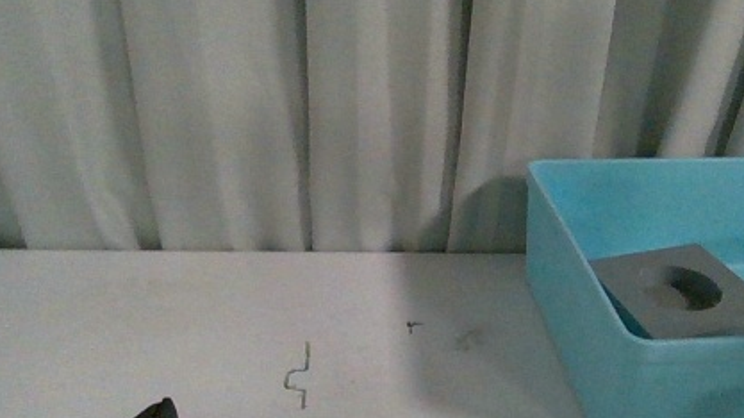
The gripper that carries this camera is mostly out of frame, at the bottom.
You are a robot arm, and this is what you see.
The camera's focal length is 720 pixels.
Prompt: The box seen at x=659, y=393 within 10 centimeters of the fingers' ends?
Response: No.

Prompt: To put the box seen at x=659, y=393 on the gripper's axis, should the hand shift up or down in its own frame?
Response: Down.

